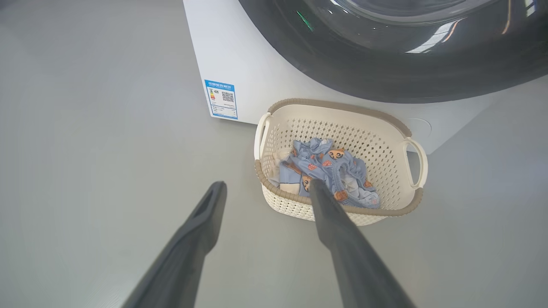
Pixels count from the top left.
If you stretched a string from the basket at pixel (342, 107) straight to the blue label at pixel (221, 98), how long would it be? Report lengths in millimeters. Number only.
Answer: 267
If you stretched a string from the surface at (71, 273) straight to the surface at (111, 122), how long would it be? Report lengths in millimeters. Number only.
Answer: 350
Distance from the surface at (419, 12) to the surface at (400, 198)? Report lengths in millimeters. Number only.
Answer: 292
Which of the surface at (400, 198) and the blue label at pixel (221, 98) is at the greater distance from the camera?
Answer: blue label at pixel (221, 98)
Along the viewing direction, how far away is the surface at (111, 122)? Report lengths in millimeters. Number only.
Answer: 543
